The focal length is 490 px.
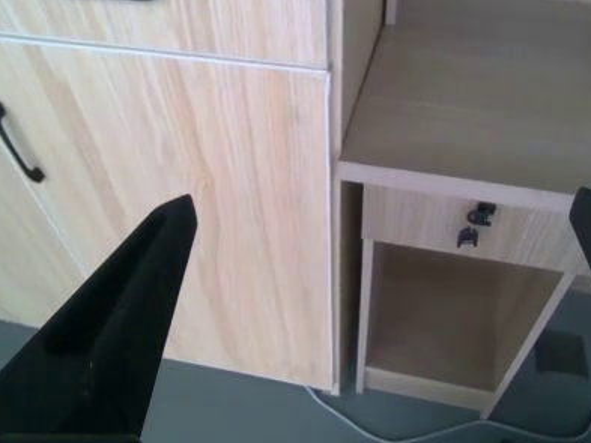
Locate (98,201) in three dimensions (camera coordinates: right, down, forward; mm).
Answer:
(-281, -27, 730)

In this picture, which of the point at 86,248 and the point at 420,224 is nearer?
the point at 420,224

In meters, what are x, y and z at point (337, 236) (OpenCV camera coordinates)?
(0.059, 0.022, 0.657)

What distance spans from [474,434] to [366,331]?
0.40m

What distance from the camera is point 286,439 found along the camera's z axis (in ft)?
3.48

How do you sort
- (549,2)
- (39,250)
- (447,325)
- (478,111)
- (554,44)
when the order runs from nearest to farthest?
1. (478,111)
2. (554,44)
3. (549,2)
4. (39,250)
5. (447,325)

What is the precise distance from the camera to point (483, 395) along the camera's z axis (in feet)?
3.18

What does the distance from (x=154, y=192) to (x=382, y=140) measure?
318 millimetres

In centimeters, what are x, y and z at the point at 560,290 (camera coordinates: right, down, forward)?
(37.9, 9.9, 66.3)

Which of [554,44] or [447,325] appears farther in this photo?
[447,325]

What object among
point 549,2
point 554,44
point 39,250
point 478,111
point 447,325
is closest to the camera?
point 478,111

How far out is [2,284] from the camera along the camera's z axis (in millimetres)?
1055

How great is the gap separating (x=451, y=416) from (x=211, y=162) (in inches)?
31.85

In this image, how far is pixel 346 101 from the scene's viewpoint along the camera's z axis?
1.799 feet

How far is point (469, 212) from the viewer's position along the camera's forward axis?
560mm

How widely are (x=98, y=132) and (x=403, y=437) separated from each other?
85.9cm

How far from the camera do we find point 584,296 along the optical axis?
46.17 inches

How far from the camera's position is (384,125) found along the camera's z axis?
1.959ft

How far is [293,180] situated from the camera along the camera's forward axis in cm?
59.7

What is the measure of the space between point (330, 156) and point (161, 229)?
0.45m

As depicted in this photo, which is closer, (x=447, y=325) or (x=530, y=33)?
(x=530, y=33)

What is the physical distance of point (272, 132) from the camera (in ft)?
1.80

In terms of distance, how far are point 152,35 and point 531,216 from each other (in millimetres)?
458
